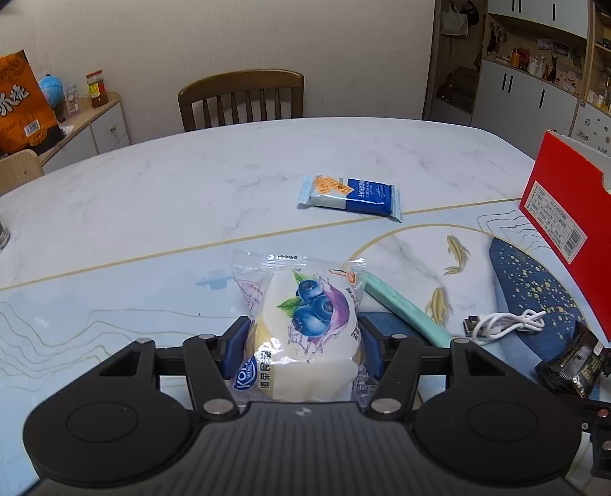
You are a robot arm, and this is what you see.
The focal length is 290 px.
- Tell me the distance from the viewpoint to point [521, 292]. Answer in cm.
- 18.5 centimetres
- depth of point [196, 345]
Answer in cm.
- 9.2 centimetres
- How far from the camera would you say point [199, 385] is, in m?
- 0.067 metres
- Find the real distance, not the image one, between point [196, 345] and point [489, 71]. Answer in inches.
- 107.4 inches
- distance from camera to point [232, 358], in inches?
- 4.0 inches
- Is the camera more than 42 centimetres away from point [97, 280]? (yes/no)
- no
